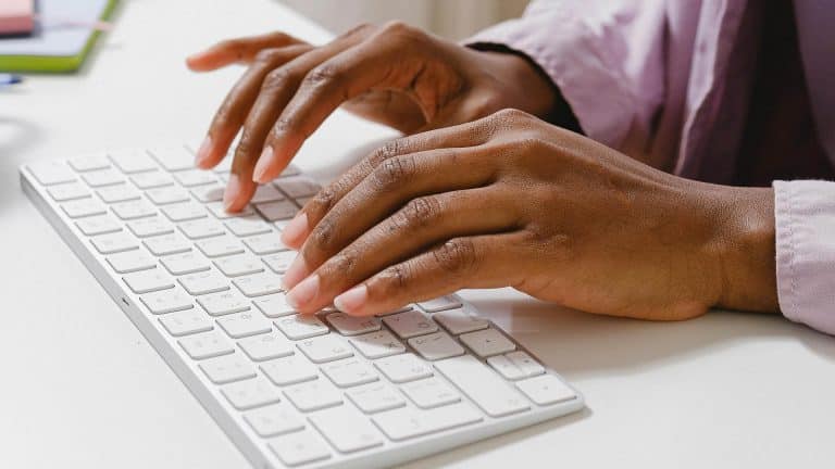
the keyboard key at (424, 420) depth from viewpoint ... 20.7 inches.
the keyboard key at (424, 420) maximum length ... 1.3 inches.
